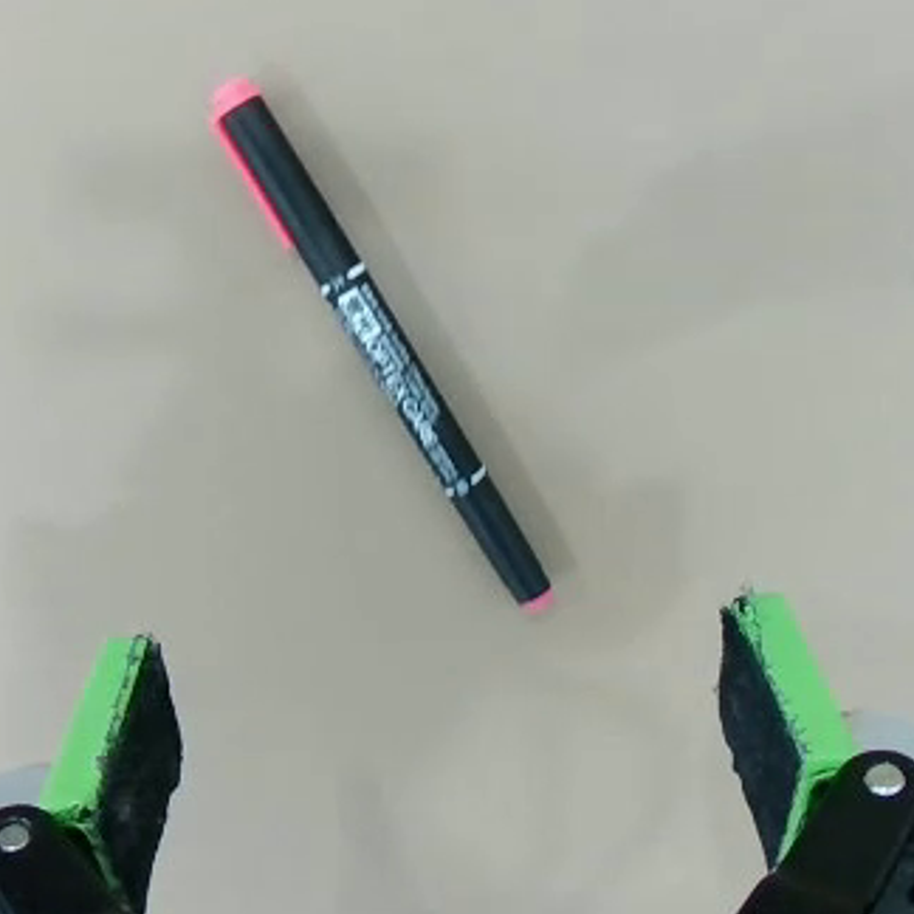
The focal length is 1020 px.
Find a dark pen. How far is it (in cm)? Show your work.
Pixel: (379, 354)
Endpoints: (224, 88), (535, 605)
Apparent span = √((535 - 224)² + (605 - 88)²) = 603 px
Physical span ≈ 13.5 cm
Distance = focal length · physical span / apparent span = 1020 · 13.5 / 603 = 22.8 cm
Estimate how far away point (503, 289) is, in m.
0.220
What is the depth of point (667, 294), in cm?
21.8
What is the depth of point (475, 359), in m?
0.224
